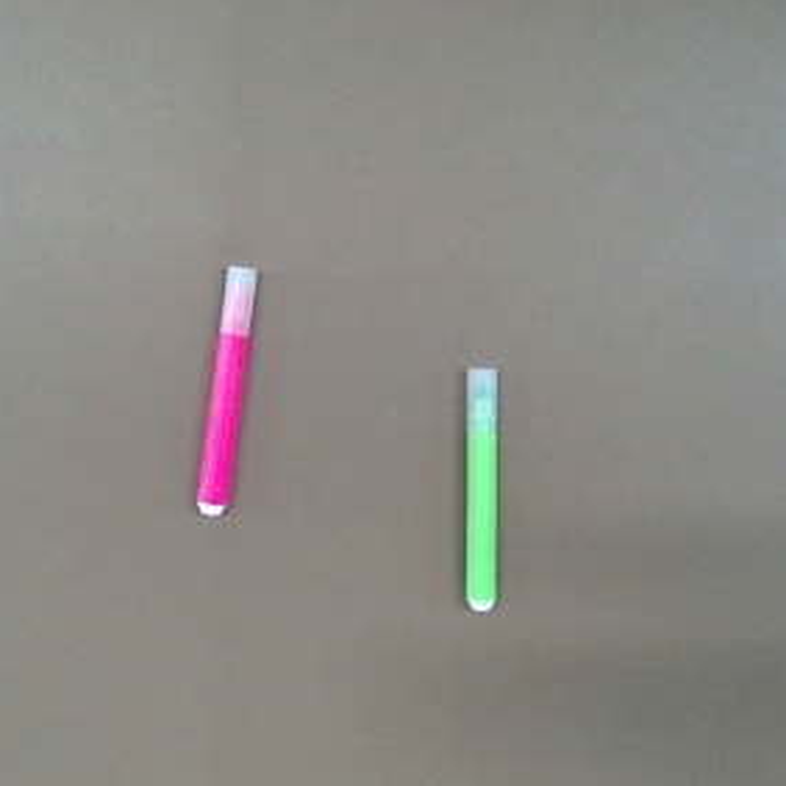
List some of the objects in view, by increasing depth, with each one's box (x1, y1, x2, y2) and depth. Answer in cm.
green marker: [464, 367, 497, 611], 57.6 cm
pink marker: [197, 267, 258, 517], 57.6 cm

